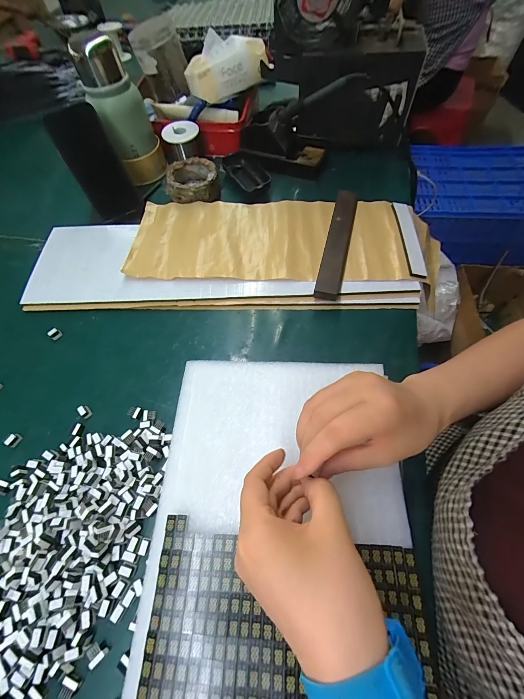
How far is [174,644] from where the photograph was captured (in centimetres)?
20.7

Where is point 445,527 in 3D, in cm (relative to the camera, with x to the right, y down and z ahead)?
(12.4, 12.0, 19.7)

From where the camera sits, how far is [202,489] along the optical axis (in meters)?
0.257

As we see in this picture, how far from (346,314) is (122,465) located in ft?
1.044

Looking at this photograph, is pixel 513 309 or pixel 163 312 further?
pixel 513 309

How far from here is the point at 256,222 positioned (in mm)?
457

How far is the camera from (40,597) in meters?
0.254

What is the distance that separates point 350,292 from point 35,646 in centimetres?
46.1

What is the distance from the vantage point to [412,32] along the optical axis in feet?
1.442

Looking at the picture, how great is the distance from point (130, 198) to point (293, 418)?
1.454 feet

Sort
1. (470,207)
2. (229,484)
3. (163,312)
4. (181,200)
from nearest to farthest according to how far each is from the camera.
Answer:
(229,484) < (163,312) < (181,200) < (470,207)

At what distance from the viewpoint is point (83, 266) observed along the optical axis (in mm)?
431

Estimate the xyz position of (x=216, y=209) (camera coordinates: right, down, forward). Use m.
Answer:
(-0.073, -0.224, 0.469)

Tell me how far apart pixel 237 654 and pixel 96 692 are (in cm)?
13.0

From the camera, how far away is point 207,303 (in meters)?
0.401

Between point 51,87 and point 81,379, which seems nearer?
point 81,379

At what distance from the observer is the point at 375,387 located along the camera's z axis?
20.2 centimetres

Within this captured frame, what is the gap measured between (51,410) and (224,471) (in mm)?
232

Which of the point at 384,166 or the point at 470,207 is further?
the point at 470,207

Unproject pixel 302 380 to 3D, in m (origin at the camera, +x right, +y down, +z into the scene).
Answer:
(0.042, 0.032, 0.302)

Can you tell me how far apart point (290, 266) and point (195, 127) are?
1.025 ft

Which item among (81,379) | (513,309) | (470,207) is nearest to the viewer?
(81,379)

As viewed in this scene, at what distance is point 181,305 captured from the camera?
402 mm
